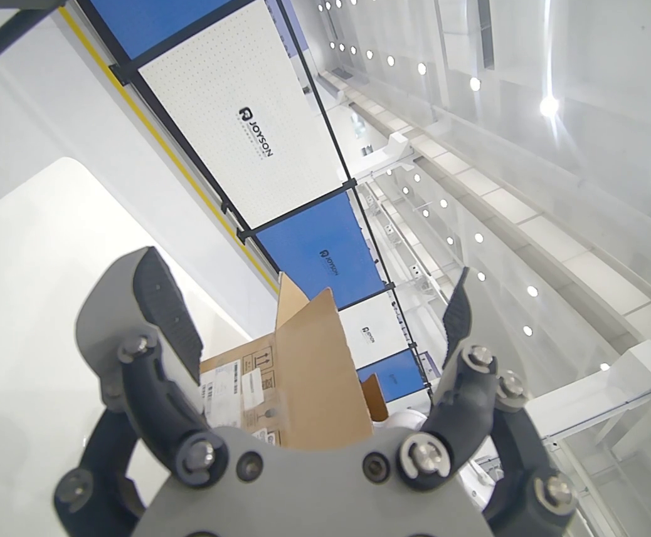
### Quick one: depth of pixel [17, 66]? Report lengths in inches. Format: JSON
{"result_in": 41.6}

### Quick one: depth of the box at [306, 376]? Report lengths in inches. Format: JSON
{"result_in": 14.8}

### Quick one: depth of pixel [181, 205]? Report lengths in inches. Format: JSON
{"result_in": 78.2}

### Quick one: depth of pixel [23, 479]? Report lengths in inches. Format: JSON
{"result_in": 8.9}

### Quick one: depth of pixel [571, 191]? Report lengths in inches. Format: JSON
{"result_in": 294.5}

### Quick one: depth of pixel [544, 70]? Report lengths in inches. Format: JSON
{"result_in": 263.3}

